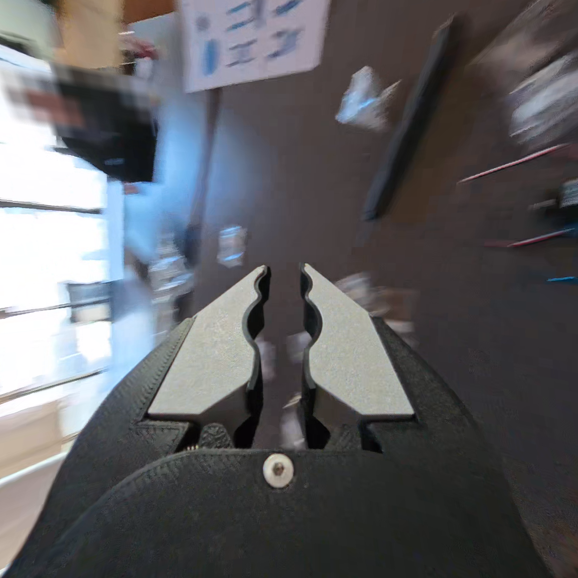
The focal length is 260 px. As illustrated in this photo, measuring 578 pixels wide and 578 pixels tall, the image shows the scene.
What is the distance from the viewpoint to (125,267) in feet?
4.943

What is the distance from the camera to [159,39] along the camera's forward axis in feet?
2.067

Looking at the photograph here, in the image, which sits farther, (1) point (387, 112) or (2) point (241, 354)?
(1) point (387, 112)

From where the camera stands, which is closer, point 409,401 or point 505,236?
point 409,401

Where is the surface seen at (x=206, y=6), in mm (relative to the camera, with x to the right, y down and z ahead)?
(-123, -419, 385)

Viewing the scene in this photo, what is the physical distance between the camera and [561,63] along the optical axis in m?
0.169

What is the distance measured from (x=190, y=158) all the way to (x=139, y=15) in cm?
271.7

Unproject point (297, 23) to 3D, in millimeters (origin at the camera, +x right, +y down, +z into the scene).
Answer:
(9, -306, 301)

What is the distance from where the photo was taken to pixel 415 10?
0.227 meters

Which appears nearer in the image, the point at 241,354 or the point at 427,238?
the point at 241,354

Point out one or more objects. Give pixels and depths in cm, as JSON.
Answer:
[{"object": "white printed sheet", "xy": [255, 33], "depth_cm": 34.0}]

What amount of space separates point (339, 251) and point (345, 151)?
10.7 cm

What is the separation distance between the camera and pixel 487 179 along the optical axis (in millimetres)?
208

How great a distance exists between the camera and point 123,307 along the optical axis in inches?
69.56

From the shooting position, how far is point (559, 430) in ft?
0.640

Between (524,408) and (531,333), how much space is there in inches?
2.43

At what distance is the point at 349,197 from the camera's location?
0.284 m

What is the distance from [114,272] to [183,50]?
9.386 ft
